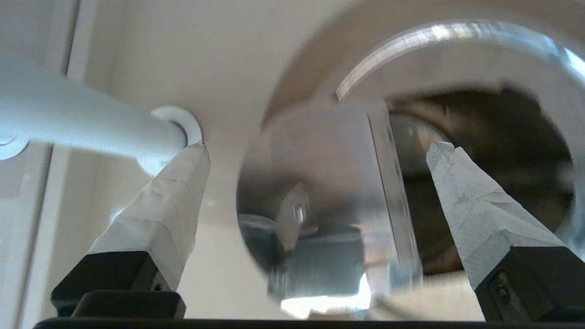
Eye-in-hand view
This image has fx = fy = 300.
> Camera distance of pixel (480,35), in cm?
21.9 cm
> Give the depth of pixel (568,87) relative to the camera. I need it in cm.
21.0 cm
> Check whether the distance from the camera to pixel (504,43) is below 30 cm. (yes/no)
Yes
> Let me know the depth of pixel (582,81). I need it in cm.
20.9 cm
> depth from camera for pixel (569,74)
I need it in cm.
21.0 cm
